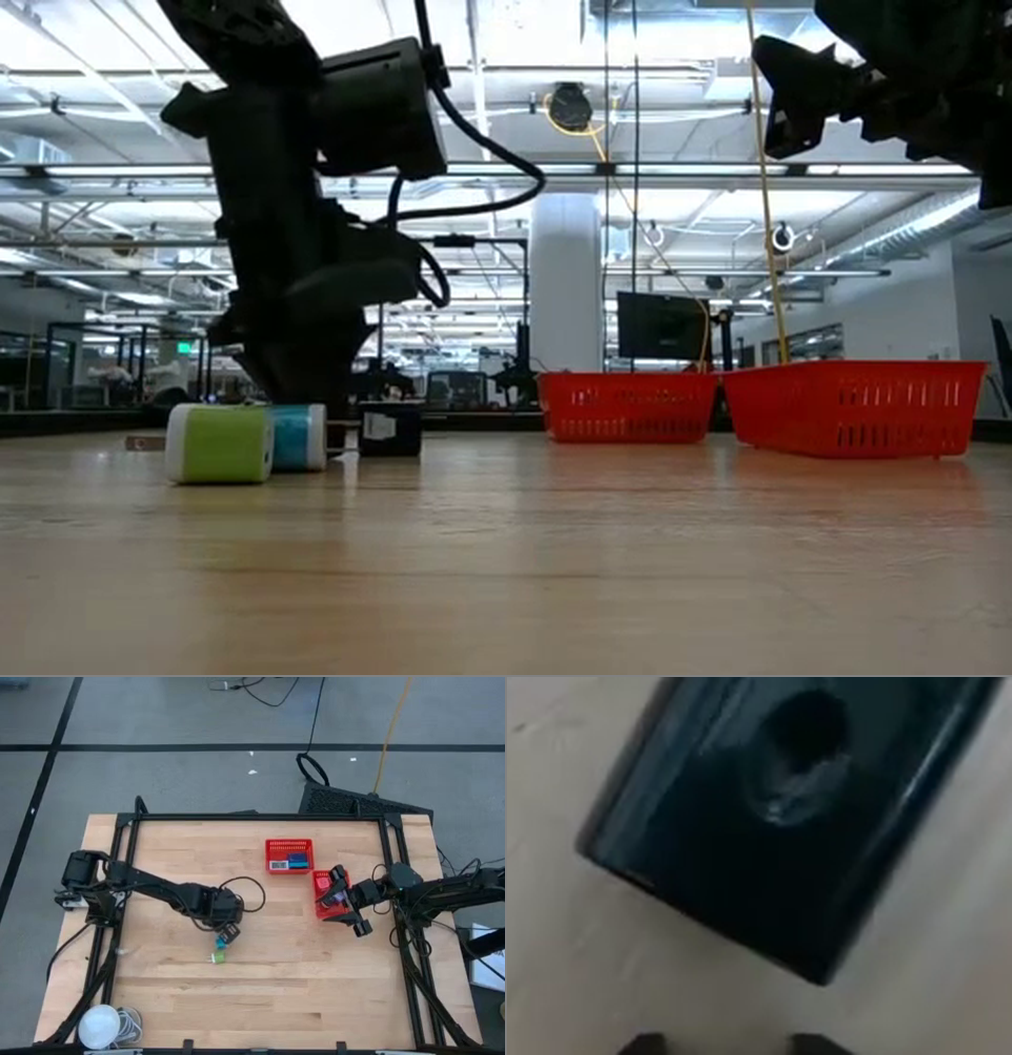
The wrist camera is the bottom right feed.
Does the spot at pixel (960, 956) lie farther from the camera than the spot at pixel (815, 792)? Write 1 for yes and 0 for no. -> 1
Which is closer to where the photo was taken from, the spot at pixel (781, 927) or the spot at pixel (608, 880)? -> The spot at pixel (781, 927).
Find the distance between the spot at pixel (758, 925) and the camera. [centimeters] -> 8.8 centimetres.
